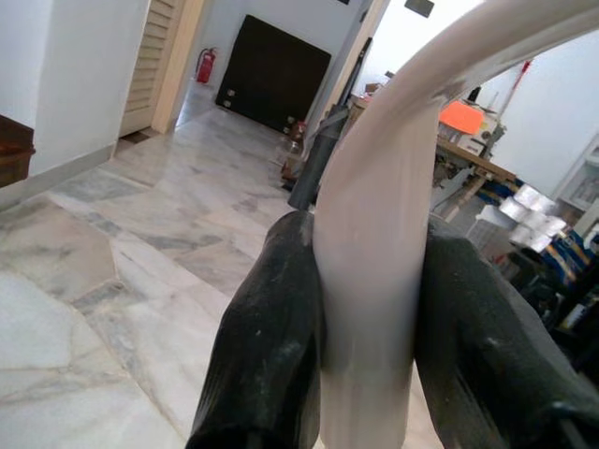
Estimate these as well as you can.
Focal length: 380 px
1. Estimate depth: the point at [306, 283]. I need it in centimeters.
around 6.5 centimeters
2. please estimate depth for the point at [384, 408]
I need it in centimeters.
around 8.3 centimeters
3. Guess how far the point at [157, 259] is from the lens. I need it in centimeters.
around 124.4 centimeters
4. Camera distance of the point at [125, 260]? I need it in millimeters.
around 1173 millimeters
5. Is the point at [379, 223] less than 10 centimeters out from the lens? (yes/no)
yes
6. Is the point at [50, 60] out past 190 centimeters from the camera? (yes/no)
no
